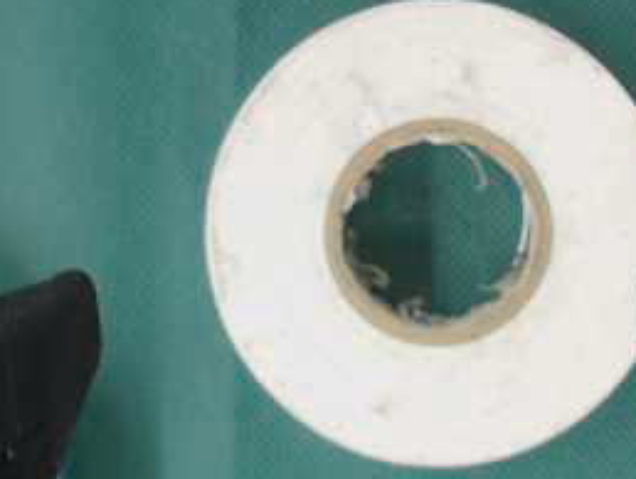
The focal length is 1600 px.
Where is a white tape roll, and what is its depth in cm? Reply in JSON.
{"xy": [477, 386], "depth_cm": 25.9}
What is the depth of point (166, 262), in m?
0.276
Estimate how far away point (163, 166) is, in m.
0.275
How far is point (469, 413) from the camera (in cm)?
25.9
